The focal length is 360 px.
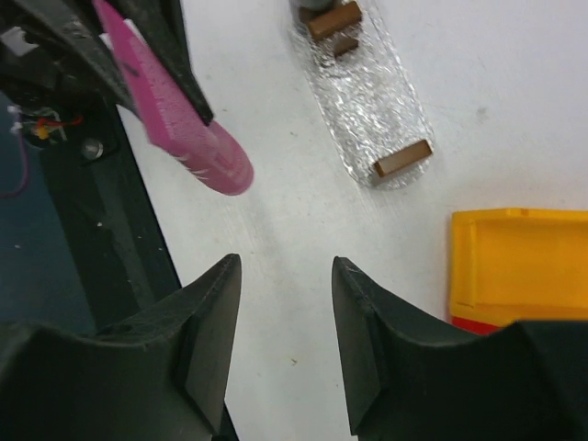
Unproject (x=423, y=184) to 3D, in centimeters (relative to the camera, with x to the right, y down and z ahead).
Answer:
(16.3, -4.3, 44.9)

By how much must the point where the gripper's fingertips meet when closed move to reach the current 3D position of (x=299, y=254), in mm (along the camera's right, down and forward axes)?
(12, 26, 317)

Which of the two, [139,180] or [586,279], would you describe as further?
[139,180]

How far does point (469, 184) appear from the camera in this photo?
441mm

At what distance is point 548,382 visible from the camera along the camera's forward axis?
1.24 inches

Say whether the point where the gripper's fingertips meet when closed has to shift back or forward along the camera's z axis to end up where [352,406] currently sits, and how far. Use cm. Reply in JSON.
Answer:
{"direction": "back", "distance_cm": 4.3}

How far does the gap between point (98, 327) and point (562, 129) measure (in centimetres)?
65.2

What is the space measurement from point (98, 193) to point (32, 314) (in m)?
0.201

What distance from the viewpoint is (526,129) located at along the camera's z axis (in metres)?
0.435

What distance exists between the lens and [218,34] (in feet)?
1.620

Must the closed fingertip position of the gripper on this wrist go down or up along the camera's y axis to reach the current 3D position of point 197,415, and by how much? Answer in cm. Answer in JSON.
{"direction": "down", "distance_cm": 2.7}

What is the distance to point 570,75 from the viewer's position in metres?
0.430

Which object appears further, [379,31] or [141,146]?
[141,146]

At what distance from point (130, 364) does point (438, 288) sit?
1.465ft

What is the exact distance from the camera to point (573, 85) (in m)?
0.429

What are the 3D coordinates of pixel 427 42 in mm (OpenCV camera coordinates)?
(172, -224, 455)

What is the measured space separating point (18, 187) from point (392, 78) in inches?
21.68

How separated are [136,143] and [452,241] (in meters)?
0.439

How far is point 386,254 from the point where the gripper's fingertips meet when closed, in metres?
0.326

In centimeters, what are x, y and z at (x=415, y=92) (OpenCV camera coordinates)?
(15.6, -16.0, 45.4)

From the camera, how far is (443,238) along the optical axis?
44.3cm

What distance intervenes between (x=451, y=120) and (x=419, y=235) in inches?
5.84

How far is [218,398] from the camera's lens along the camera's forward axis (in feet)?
0.352

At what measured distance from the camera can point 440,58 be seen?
0.452m
